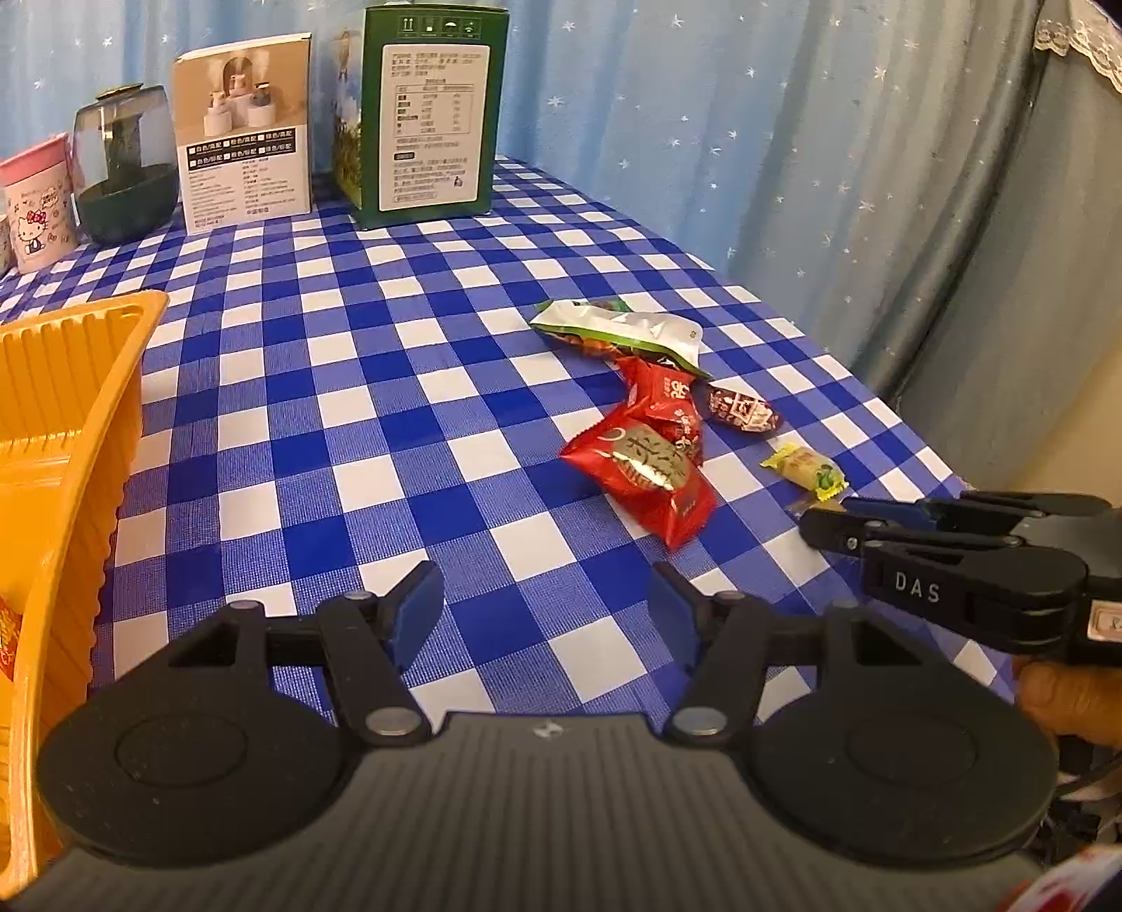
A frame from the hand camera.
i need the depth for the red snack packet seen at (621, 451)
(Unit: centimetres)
22 cm

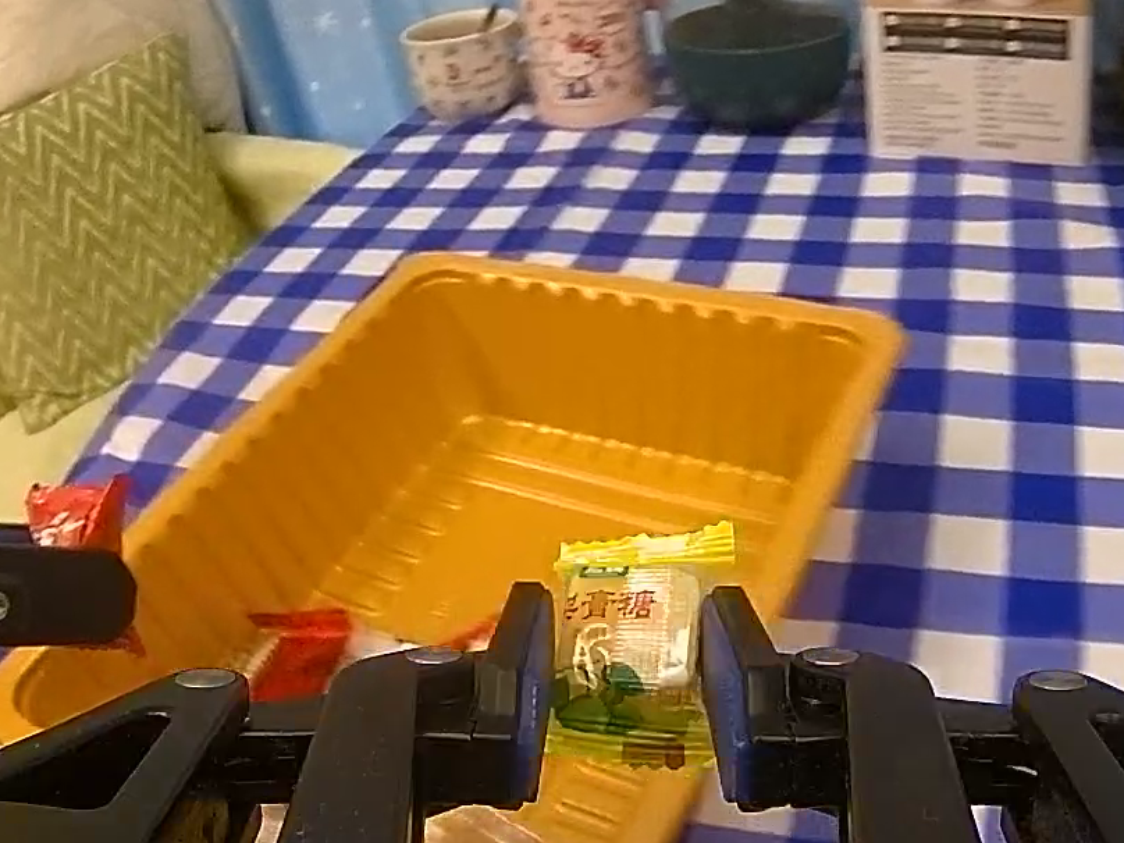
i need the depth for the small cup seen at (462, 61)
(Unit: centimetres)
73 cm

